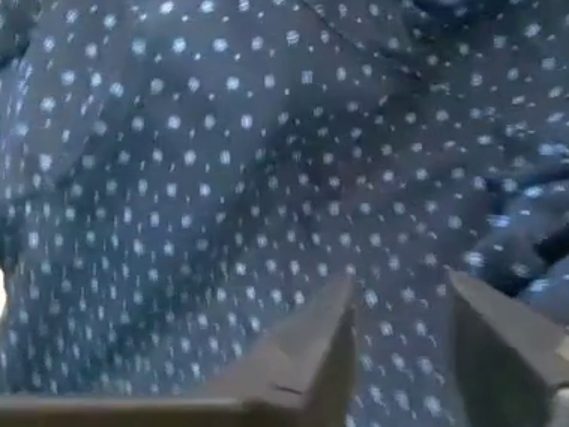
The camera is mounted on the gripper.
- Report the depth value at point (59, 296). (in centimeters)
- 29.1 centimetres.
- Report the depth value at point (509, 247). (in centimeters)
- 16.6 centimetres.
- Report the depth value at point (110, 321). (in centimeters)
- 28.2 centimetres.
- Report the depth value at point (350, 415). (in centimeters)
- 21.0 centimetres.
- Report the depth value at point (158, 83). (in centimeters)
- 22.7 centimetres.
